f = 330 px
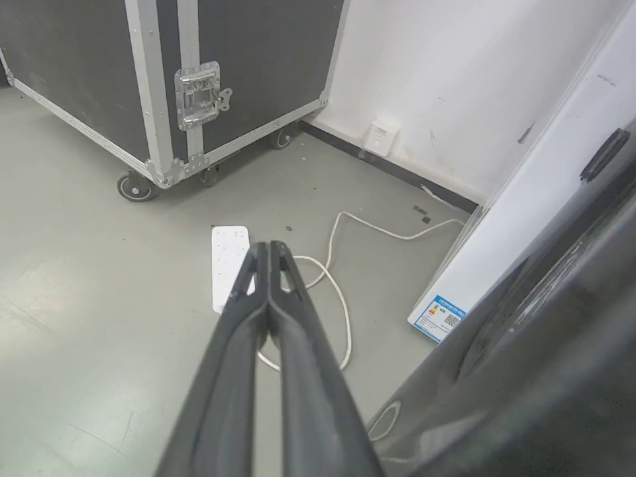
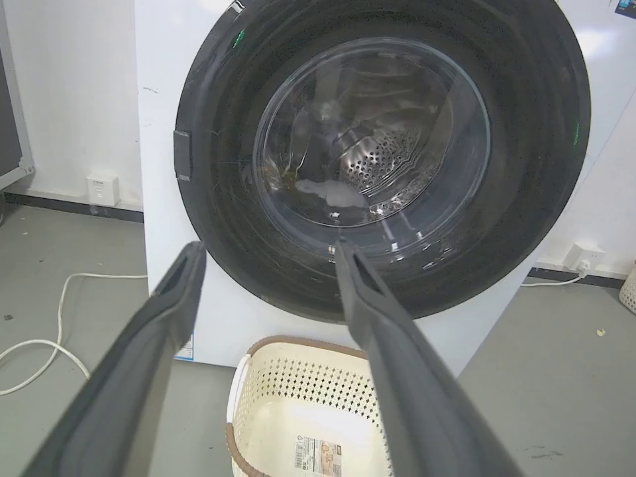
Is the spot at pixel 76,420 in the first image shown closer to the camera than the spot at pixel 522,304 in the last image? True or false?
true

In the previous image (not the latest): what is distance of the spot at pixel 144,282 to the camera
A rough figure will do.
~69 cm

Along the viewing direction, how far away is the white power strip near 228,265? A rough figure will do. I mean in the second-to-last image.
~74 cm

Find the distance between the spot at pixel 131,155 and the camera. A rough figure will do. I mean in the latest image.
~97 cm

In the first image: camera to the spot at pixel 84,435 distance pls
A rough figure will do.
~47 cm

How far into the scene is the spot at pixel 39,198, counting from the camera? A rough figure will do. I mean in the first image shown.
~82 cm

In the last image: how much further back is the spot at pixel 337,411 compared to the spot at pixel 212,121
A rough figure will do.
~27 cm

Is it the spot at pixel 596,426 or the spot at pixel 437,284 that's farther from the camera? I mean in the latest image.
the spot at pixel 596,426

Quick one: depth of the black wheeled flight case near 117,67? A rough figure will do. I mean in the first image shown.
~58 cm

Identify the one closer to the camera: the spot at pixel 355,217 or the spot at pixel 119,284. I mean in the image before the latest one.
the spot at pixel 119,284

